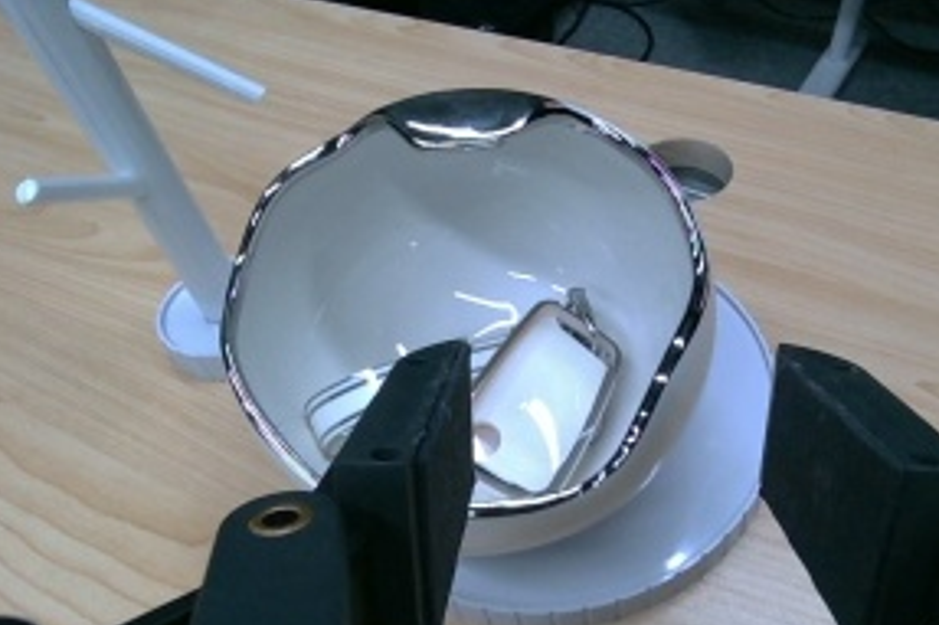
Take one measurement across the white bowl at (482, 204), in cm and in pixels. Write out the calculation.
True size ≈ 13.0 cm
Edges: (252, 214), (691, 403)
Size in pixels = sqrt((691 - 252)^2 + (403 - 214)^2) = 478 px
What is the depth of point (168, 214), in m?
0.252
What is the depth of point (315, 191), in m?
0.208
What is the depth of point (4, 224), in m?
0.368
